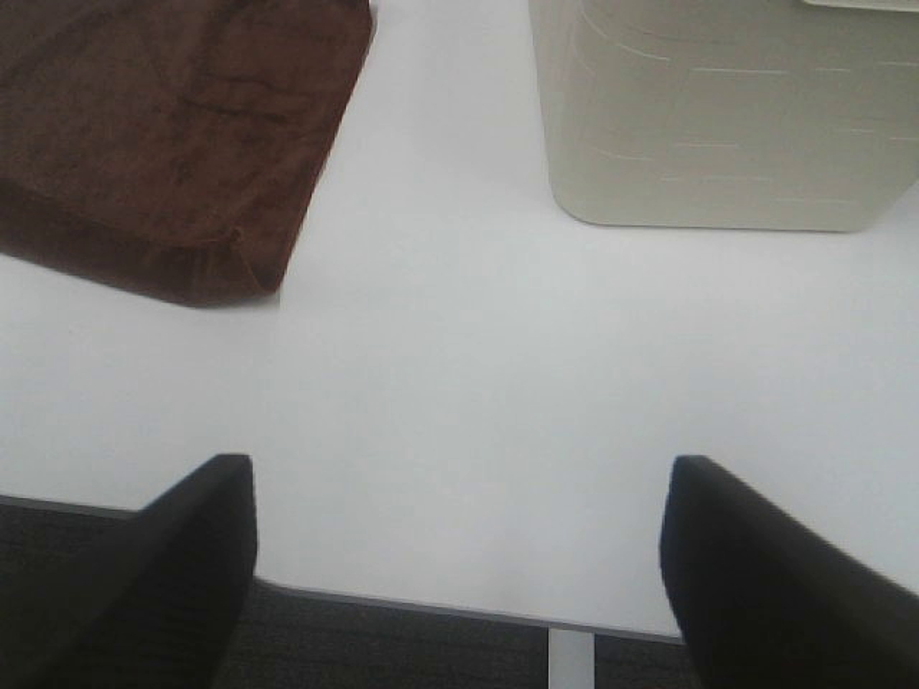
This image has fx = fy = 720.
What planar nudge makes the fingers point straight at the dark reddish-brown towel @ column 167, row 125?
Left 18.3 centimetres, up 2.2 centimetres
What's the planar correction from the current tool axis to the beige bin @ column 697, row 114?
Right 12.2 centimetres, up 4.0 centimetres
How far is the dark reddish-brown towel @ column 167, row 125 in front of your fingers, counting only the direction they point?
38.9 centimetres
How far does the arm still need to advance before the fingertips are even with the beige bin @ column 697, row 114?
26.4 centimetres
